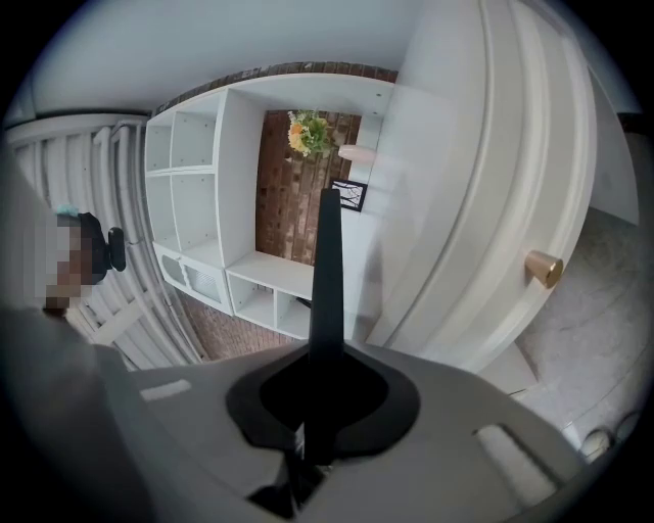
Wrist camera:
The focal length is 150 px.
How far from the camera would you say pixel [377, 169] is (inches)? Approximately 13.0 inches
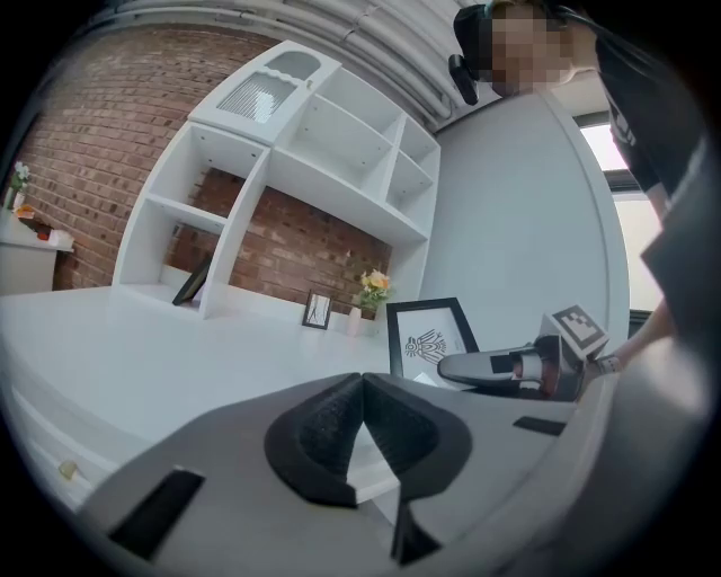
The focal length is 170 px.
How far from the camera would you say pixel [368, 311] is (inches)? Approximately 36.6 inches
